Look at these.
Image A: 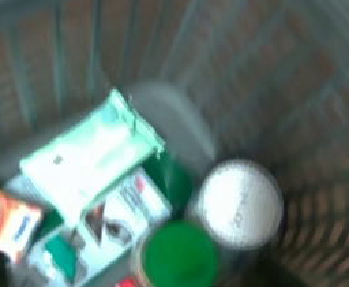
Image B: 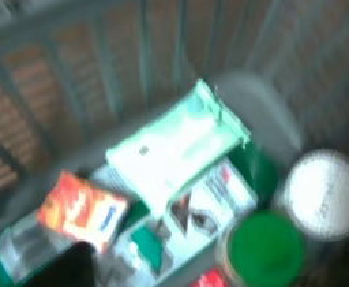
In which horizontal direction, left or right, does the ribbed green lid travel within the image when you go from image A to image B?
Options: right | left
right
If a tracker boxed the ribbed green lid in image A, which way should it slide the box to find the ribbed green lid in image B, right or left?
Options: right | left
right
